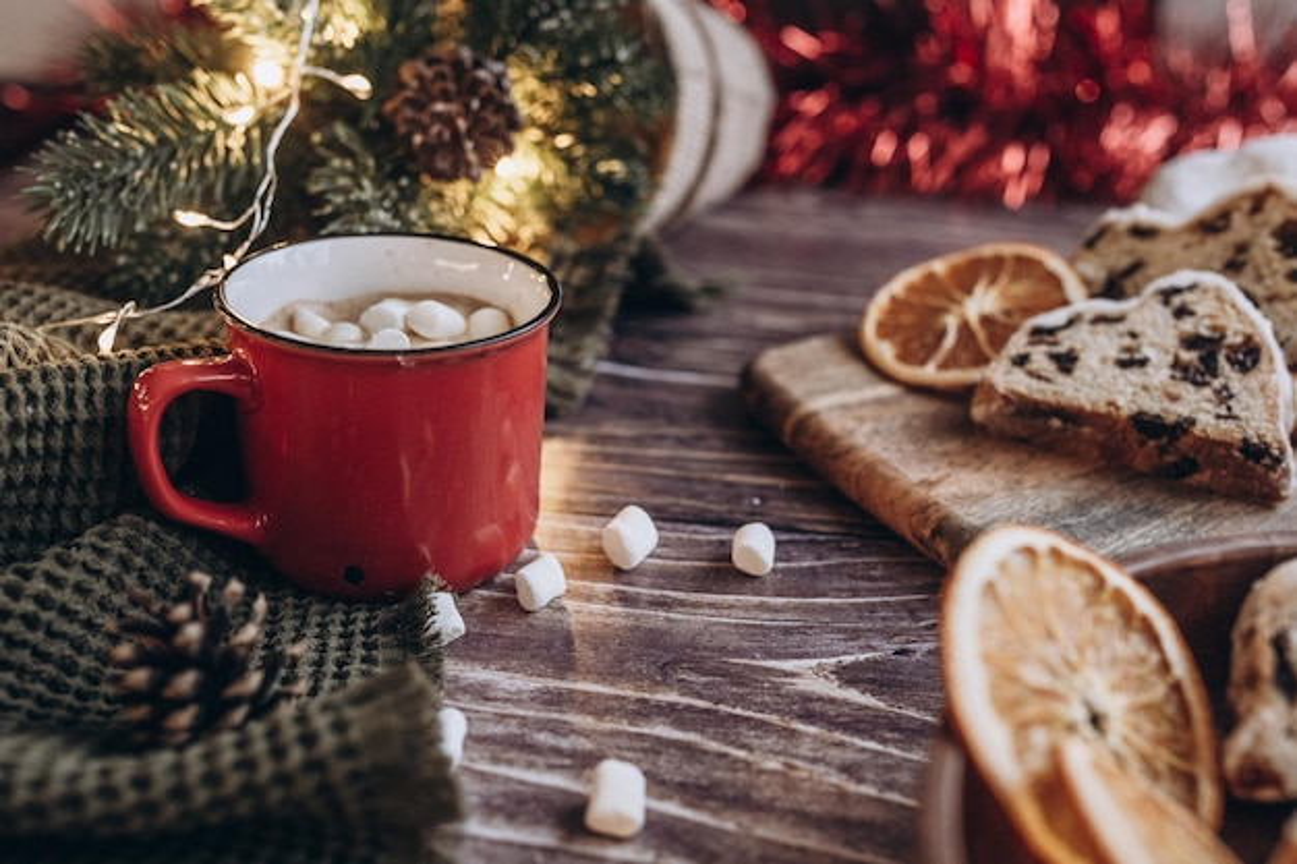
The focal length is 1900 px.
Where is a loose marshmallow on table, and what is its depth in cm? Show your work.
Location: (616, 798)
Opposite edges: (614, 836), (618, 759)
Size in pixels = √((618 - 614)² + (836 - 759)²) = 77 px
True size ≈ 1.7 cm
Distance = focal length × true size / size in pixels = 1900 × 1.7 / 77 = 41.9 cm
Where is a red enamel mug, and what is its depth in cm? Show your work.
Location: (371, 421)
Opposite edges: (135, 463), (541, 388)
Size in pixels = √((541 - 135)² + (463 - 388)²) = 413 px
True size ≈ 10.1 cm
Distance = focal length × true size / size in pixels = 1900 × 10.1 / 413 = 46.5 cm
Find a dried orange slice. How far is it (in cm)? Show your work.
Location: (962, 311)
Opposite edges: (865, 355), (1070, 264)
Size in pixels = √((1070 - 865)² + (355 - 264)²) = 224 px
True size ≈ 7.2 cm
Distance = focal length × true size / size in pixels = 1900 × 7.2 / 224 = 61.1 cm
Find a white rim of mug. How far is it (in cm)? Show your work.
Location: (396, 353)
Opposite edges: (214, 299), (558, 303)
Size in pixels = √((558 - 214)² + (303 - 299)²) = 344 px
True size ≈ 8.5 cm
Distance = focal length × true size / size in pixels = 1900 × 8.5 / 344 = 46.9 cm
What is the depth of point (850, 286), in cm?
71.5
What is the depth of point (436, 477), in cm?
46.3
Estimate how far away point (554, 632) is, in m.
0.47
